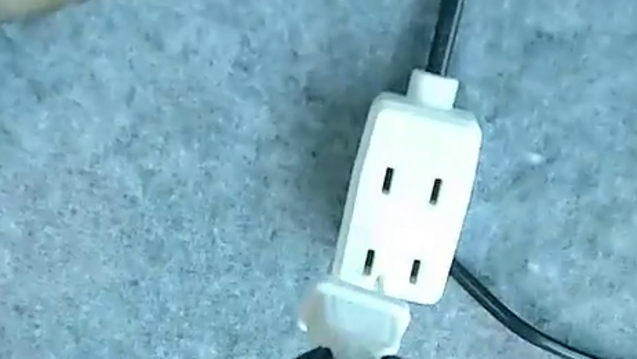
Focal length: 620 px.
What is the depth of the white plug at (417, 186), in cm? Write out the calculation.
True size ≈ 2.9 cm
Endpoints: (353, 170), (469, 200)
Size in the image = sqrt((469 - 353)^2 + (200 - 170)^2) = 120 px
Depth = focal length * true size / size in the image = 620 * 2.9 / 120 = 15.0 cm
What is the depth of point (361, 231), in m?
0.152
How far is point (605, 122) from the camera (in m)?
0.159
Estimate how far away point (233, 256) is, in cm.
17.9
